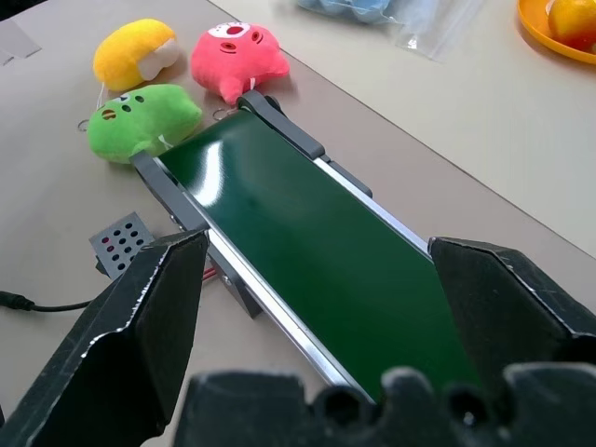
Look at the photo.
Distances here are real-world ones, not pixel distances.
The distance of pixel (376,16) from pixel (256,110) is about 0.259 m.
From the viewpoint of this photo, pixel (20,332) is 0.263 m away.
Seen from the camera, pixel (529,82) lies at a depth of 0.384 m.
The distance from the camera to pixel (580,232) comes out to 0.284 m.
